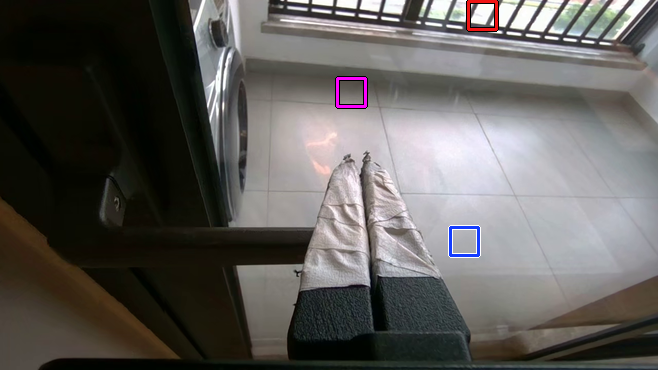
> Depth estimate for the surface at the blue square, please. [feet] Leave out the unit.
5.3
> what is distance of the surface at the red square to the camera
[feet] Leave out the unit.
6.9
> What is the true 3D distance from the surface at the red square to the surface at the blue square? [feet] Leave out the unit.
4.8
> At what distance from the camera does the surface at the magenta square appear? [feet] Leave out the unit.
6.8
